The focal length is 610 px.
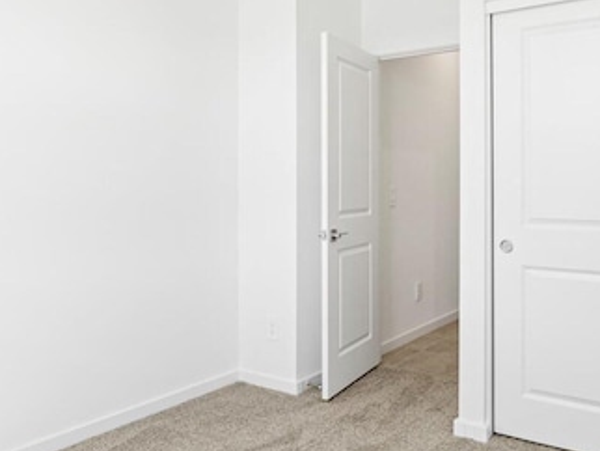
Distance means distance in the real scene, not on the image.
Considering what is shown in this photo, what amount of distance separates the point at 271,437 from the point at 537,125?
190 centimetres

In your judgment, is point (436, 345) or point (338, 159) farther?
point (436, 345)

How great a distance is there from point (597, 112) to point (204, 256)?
7.20 ft

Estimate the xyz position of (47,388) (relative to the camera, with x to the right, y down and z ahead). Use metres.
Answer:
(-1.13, 0.72, 2.84)

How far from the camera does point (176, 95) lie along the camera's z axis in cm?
337

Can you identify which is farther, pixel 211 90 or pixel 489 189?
pixel 211 90

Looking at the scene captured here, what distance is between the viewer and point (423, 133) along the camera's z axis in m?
4.91

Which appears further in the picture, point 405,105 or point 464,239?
point 405,105

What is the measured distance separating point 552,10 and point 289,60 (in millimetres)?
1484

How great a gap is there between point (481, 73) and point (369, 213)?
1324mm

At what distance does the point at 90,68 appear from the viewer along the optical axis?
2.94m

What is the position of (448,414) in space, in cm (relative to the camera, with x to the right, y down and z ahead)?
(77, 97, 319)

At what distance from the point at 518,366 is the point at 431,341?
1.82 metres

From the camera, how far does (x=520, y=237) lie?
2.80 metres

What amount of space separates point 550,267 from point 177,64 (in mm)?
2195

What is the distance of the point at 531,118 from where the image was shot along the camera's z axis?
108 inches

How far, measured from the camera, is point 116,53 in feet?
10.0

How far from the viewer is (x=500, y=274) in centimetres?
287

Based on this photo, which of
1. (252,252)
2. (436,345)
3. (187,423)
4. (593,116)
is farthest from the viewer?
(436,345)

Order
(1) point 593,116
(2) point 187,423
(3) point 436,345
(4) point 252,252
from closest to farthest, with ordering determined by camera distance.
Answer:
(1) point 593,116
(2) point 187,423
(4) point 252,252
(3) point 436,345

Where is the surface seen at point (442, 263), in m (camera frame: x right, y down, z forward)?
(1.22, 0.32, 5.20)

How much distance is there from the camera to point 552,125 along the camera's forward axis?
8.80 ft

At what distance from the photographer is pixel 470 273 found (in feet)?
9.60
